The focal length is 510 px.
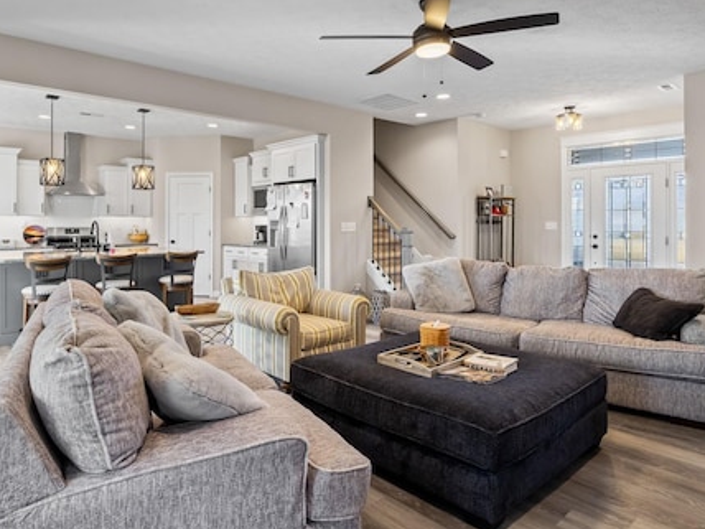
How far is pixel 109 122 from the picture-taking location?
720 centimetres

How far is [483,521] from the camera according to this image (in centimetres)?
212

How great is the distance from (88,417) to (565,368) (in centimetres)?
237

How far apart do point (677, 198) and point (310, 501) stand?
694 centimetres

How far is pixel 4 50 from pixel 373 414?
3886mm

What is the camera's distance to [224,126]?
7.63 m

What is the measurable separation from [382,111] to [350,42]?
2525 mm

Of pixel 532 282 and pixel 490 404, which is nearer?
pixel 490 404

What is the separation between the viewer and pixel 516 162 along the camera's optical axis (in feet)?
27.3

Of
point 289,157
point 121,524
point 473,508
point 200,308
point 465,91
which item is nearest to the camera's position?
point 121,524

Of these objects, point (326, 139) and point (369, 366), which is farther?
point (326, 139)

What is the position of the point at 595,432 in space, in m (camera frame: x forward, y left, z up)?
(2.85, -1.27, -0.89)

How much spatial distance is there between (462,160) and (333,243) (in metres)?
2.38

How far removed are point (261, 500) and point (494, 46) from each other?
4.07m

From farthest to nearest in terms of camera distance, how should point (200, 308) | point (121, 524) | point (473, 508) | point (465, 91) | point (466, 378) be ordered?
point (465, 91) > point (200, 308) > point (466, 378) > point (473, 508) > point (121, 524)

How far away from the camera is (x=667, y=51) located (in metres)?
4.68

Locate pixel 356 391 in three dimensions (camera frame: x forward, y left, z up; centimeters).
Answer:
(256, -1, -63)

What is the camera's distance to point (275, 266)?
24.0 ft

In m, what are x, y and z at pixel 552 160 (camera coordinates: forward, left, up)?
(7.95, -2.96, 1.56)

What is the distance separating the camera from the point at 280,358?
3.64 meters

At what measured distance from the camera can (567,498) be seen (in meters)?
2.43

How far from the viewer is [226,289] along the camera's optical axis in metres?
4.36

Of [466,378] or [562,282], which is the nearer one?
[466,378]
